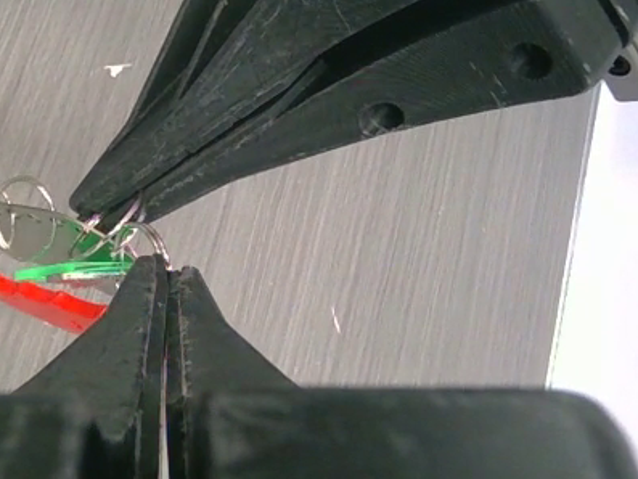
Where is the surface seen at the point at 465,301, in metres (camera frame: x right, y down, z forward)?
(0.145, 0.062, 0.763)

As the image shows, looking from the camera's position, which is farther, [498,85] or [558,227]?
[558,227]

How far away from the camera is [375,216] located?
0.678 metres

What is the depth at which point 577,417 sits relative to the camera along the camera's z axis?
0.126 feet

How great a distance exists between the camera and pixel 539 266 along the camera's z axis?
855 millimetres

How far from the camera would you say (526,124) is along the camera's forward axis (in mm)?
850

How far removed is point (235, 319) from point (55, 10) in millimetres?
276

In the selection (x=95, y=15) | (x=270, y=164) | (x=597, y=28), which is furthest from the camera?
(x=95, y=15)

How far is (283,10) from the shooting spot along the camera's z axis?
14.0 cm

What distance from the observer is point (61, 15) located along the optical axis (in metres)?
0.466

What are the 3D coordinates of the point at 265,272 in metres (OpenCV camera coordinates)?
(-0.046, 0.027, 0.588)

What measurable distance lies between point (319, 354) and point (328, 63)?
19.38 inches

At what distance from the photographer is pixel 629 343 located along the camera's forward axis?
2.777 feet

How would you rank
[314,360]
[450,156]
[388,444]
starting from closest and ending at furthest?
[388,444], [314,360], [450,156]

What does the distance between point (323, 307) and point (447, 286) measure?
0.554 feet

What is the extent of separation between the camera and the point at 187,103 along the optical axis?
0.508ft

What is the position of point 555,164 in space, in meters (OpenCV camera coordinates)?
(0.273, -0.091, 0.888)

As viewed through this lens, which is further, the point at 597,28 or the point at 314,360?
the point at 314,360

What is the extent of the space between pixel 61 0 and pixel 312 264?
0.304 meters

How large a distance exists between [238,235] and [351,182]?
0.138m

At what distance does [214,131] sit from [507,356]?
0.702 metres

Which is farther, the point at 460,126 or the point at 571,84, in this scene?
the point at 460,126

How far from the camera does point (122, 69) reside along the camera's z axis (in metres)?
0.500
